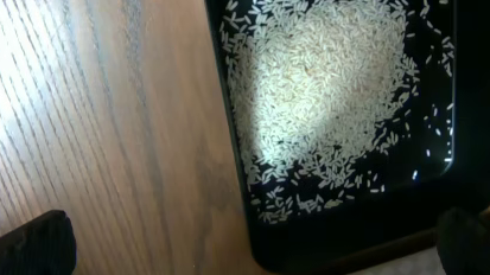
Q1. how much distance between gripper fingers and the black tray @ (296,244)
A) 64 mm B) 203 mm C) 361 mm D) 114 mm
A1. B

